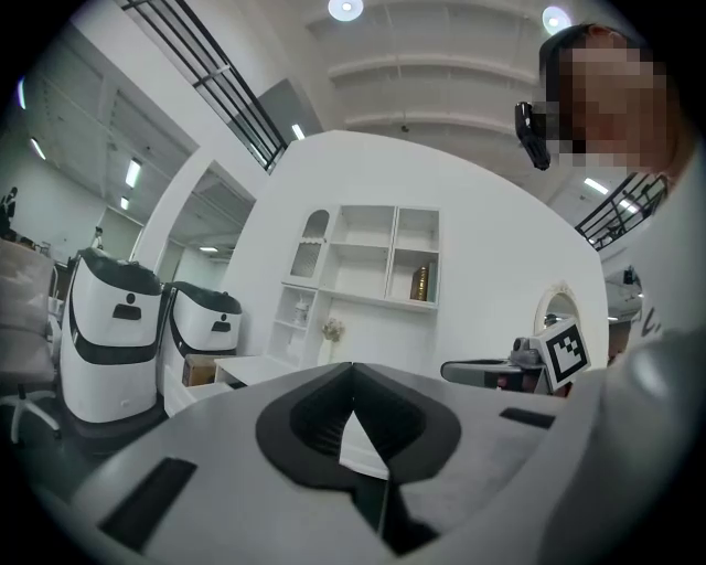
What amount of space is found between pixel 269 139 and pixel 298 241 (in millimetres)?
2315

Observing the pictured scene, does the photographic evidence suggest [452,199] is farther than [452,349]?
Yes

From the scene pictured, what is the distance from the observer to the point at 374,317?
1111 millimetres

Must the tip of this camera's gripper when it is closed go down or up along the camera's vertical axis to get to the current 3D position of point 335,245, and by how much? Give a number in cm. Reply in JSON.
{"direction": "up", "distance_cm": 30.1}

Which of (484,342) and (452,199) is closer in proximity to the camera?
(484,342)

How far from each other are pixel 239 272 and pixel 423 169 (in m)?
2.17

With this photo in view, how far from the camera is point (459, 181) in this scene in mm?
1245

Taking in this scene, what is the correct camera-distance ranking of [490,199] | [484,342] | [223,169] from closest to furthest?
[484,342] < [490,199] < [223,169]

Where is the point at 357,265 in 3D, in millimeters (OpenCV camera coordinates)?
(55, -130, 1257)

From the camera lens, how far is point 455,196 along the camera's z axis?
121.2cm

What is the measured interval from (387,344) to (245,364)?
0.85m

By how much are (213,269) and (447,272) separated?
728.6cm

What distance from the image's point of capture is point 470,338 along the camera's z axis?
36.22 inches

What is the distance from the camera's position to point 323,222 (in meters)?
1.15

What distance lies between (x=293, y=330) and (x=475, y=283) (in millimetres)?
1388

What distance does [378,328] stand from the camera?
1.08m

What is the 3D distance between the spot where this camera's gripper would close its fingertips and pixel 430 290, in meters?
0.90

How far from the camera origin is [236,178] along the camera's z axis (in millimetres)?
1573

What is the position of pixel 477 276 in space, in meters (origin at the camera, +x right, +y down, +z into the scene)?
(0.888, -0.042, 1.009)

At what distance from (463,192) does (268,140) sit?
2.81 meters

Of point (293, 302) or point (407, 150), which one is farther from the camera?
point (407, 150)

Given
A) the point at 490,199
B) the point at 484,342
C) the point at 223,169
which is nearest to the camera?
the point at 484,342

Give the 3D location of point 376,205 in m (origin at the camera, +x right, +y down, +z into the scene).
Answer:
(0.180, -0.531, 1.085)

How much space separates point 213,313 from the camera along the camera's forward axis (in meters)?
0.96

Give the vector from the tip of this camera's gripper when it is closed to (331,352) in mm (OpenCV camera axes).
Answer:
(-133, 406, 927)

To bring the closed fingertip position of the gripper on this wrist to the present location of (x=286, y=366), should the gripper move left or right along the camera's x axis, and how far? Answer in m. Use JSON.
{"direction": "left", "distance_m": 0.396}

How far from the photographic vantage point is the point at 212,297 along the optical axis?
98.0 cm
